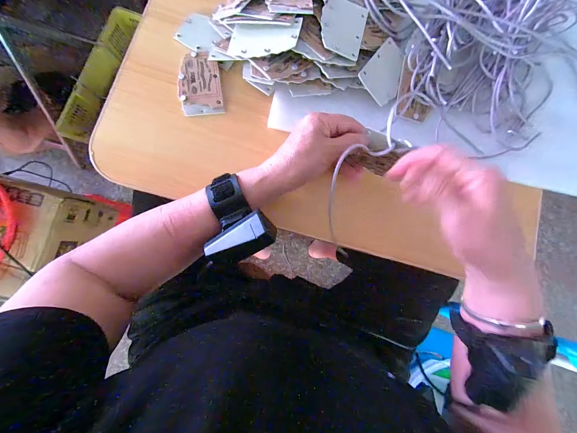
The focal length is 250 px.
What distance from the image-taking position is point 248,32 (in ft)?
0.98

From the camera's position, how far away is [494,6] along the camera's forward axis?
352 millimetres

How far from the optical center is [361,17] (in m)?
0.32

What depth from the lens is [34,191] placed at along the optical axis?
0.50m

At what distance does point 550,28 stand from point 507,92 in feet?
0.41

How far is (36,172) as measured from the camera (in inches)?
33.64

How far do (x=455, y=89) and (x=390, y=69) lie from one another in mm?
95

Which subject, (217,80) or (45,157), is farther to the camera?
(45,157)

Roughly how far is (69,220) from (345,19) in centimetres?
66.0

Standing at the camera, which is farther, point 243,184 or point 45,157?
point 45,157

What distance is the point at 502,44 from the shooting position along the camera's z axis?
0.33m

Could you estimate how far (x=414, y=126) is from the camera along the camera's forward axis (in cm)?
33.1

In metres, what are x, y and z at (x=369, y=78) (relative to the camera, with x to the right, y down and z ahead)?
(0.103, -0.176, 0.315)

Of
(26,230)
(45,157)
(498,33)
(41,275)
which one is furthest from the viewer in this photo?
(45,157)

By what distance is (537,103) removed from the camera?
355 mm

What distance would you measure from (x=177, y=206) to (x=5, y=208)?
49.7 centimetres

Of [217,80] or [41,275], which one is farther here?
[217,80]

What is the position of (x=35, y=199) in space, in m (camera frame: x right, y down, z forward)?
(-0.520, -0.035, 0.507)

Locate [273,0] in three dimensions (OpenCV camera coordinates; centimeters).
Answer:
(-1.7, -25.9, 29.7)

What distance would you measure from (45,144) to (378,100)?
1.15m

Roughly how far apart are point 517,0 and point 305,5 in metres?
0.30

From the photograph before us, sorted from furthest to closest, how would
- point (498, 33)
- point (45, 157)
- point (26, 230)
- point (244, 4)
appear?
1. point (45, 157)
2. point (26, 230)
3. point (498, 33)
4. point (244, 4)

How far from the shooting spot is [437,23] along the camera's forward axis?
0.34 m
